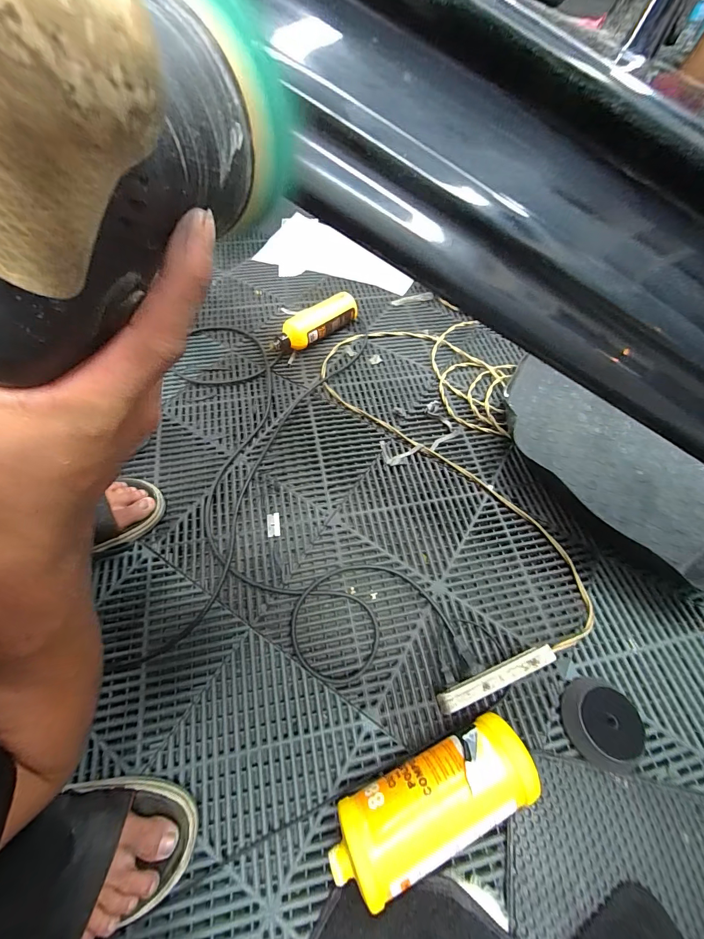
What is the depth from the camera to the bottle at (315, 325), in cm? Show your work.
Edges: (272, 346), (355, 301)
Real span across the line of sight ≈ 20.3 cm
Span in the image = √((355 - 272)² + (346 - 301)²) = 94 px
Focal length ≈ 370 px
Distance = focal length × real span / span in the image = 370 × 20.3 / 94 = 79.9 cm
